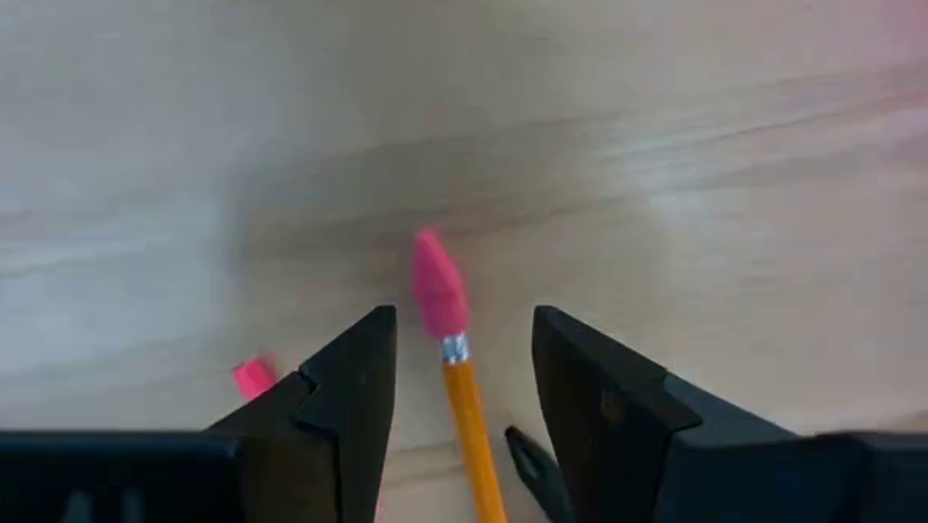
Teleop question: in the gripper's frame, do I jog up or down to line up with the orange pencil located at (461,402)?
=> down
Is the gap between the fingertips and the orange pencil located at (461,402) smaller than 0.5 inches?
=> no
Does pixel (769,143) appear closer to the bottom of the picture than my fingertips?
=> no
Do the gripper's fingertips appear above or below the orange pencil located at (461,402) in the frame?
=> above
